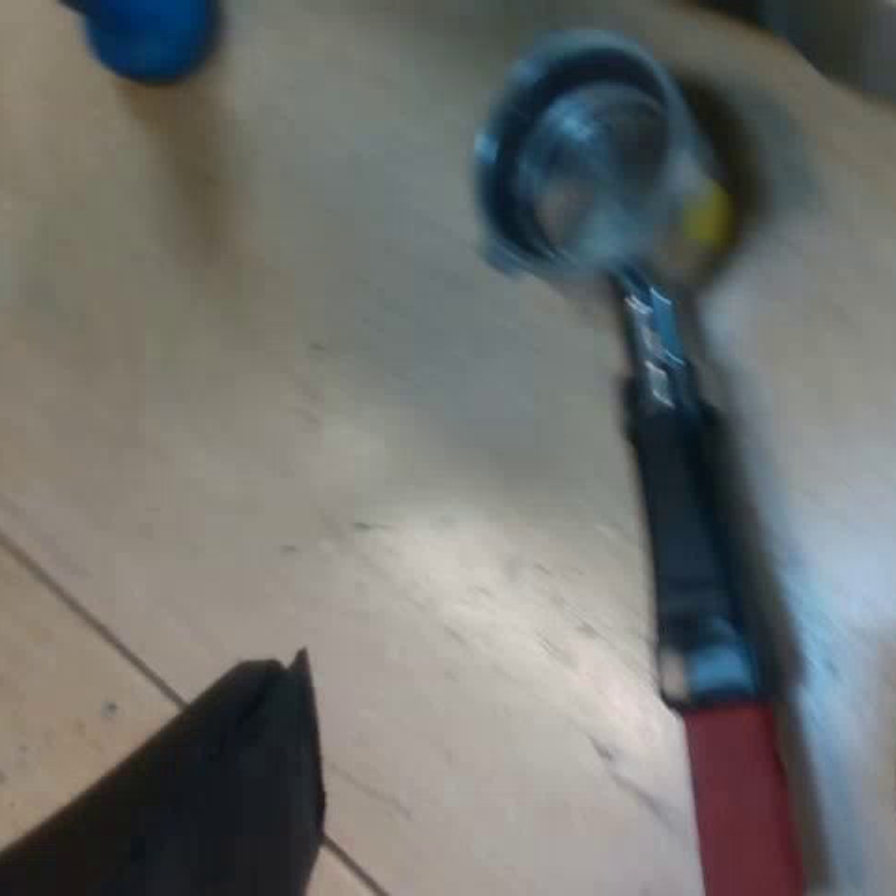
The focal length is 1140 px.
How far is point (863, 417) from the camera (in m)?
0.286
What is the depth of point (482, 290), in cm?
33.2
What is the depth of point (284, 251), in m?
0.361
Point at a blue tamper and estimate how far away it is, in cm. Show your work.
Pixel: (150, 32)
Edges: (88, 42), (215, 42)
Size in the image = 215 - 88 = 127 px
Physical size ≈ 4.0 cm
Depth = focal length × physical size / size in the image = 1140 × 4.0 / 127 = 35.9 cm
